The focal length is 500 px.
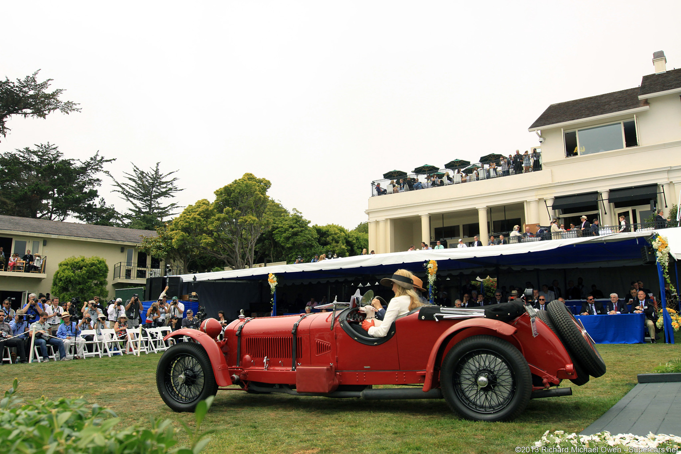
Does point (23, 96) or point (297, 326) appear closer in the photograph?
point (297, 326)

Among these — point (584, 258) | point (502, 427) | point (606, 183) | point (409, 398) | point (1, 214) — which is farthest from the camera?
point (1, 214)

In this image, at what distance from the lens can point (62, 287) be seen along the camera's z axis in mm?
31094

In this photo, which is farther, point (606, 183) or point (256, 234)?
point (256, 234)

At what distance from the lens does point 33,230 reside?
108ft

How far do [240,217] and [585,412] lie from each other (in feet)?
99.1

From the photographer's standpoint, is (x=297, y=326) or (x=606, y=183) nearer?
(x=297, y=326)

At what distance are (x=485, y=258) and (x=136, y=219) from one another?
1799 inches

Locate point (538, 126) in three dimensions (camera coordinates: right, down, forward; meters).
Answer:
(10.53, -5.33, 26.30)

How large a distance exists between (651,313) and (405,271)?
1056 centimetres

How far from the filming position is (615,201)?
76.4ft

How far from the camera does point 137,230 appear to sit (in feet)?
139

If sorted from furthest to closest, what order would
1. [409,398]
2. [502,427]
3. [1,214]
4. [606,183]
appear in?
[1,214] > [606,183] > [409,398] > [502,427]

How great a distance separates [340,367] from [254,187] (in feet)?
95.6

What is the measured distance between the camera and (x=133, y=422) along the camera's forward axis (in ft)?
15.7

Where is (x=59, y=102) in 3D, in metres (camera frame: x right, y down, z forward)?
(-20.23, -8.94, 35.62)

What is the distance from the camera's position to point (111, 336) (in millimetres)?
15000

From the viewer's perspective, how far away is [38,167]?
149ft

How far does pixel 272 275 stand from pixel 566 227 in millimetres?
14998

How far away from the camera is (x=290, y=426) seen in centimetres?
465

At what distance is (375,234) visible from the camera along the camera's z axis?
1241 inches

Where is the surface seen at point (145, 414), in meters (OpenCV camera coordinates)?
(-2.06, 1.98, 5.23)

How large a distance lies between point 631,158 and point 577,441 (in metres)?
24.6
